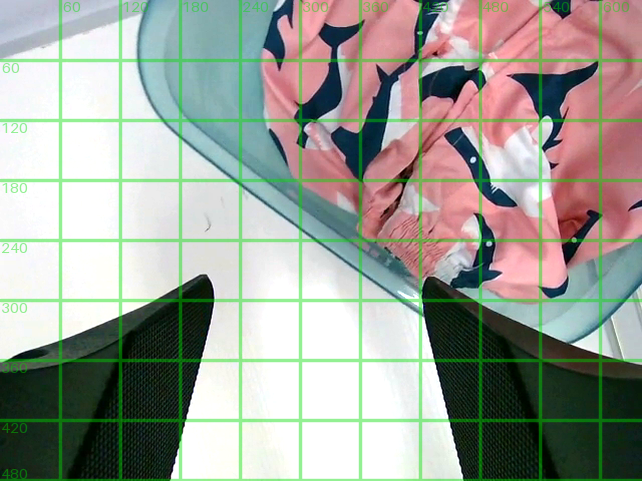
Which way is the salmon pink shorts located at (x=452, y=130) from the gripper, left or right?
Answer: Right
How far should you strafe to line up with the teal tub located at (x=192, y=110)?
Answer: 0.089 m to the left
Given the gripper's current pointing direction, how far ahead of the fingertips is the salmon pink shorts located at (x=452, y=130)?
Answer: 0.137 m
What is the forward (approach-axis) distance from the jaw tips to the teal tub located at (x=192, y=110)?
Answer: 0.163 m
